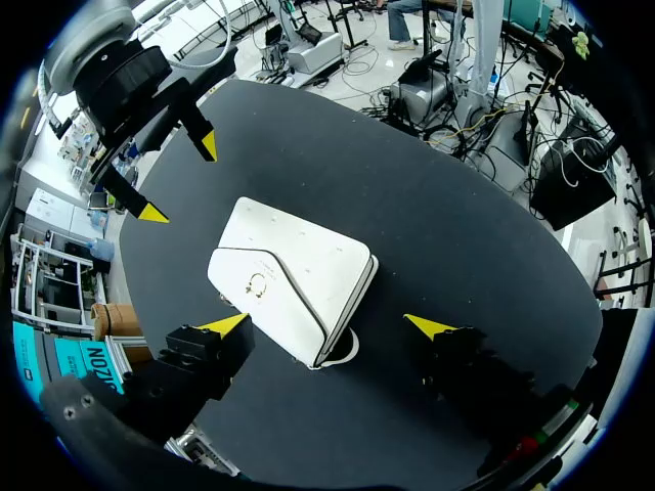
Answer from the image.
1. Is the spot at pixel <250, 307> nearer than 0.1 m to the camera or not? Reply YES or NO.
NO.
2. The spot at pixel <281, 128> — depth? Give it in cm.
35.8 cm.
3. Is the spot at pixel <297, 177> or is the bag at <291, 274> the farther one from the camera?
The spot at pixel <297, 177>.
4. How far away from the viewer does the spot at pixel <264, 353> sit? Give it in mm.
271 mm.
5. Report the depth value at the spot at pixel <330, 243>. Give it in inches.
8.4 in.
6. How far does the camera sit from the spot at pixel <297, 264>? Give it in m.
0.222 m.
